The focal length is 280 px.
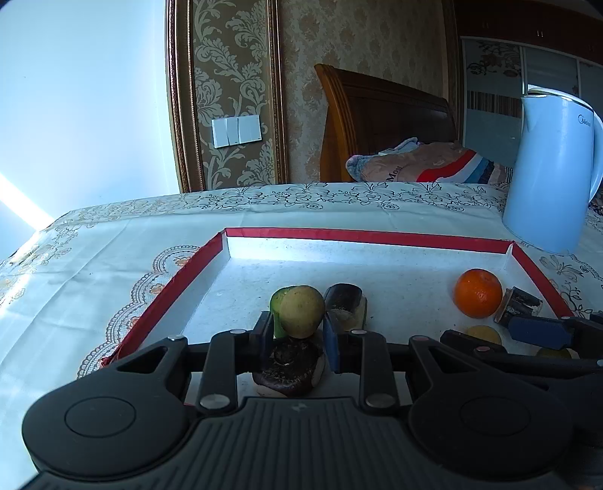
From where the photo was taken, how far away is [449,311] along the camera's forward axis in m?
0.21

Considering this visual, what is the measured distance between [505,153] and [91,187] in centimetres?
380.0

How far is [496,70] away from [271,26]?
317.4 cm

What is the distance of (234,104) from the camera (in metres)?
0.78

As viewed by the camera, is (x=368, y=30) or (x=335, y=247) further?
(x=368, y=30)

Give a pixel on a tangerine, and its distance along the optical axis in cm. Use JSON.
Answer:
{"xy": [478, 292], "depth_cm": 18.5}

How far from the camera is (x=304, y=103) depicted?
1.03 meters

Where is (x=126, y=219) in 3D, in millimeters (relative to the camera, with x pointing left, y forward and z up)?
(297, 424, 54)

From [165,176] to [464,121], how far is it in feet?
11.05

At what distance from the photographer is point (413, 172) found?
0.97 meters

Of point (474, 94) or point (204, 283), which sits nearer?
point (204, 283)

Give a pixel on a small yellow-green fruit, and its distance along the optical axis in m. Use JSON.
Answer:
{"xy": [302, 311], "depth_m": 0.158}

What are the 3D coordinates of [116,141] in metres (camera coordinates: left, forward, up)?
(0.497, 0.616, 0.300)

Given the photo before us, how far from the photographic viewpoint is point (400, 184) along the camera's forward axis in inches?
21.32

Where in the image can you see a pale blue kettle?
[550, 169]

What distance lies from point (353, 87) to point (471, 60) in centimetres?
278.0

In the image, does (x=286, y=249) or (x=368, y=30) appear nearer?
(x=286, y=249)

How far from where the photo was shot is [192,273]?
0.768 feet

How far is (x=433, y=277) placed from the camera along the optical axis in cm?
24.8

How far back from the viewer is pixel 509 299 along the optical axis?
167mm
